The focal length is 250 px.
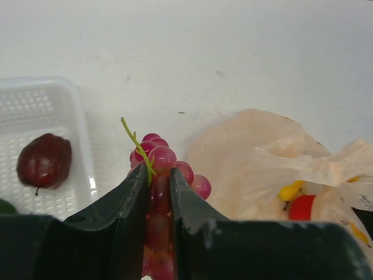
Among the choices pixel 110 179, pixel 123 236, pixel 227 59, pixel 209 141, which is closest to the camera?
pixel 123 236

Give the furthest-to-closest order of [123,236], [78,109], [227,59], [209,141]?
[227,59] > [209,141] > [78,109] > [123,236]

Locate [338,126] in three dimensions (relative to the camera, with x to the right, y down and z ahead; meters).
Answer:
(0.332, -0.030, 0.575)

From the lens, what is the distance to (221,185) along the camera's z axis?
334 millimetres

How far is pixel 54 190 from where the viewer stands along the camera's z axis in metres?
0.390

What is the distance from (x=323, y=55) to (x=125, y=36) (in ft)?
1.545

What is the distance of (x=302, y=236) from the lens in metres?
0.032

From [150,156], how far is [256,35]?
1.810 feet

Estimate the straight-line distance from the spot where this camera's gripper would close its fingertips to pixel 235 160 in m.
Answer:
0.199

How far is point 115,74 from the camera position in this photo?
19.09 inches

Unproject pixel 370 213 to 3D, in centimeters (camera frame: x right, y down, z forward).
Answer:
(26.7, 10.7, 38.3)

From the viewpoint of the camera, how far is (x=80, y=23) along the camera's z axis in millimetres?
502

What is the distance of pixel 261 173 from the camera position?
0.298 m

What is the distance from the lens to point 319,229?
0.108 feet

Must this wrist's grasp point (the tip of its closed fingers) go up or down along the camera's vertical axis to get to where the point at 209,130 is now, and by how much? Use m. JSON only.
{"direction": "up", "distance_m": 0.037}

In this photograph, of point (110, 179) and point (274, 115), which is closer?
point (110, 179)

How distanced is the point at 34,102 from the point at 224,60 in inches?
15.06

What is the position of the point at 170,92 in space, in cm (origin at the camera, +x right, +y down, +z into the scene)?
(-3.1, -9.4, 50.2)

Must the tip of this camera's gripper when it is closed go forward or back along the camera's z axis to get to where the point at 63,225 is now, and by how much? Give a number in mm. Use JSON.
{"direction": "back", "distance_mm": 112}

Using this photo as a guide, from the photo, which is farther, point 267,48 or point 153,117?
point 267,48

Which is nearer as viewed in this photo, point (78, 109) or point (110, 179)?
point (78, 109)

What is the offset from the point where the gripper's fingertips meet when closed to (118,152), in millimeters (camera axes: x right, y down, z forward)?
(-105, 4, 293)

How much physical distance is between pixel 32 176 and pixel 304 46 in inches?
25.11

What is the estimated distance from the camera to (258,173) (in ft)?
0.983

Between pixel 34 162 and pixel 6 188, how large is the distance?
9.8 cm

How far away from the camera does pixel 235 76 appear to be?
55.1cm

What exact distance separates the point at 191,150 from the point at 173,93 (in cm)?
12.2
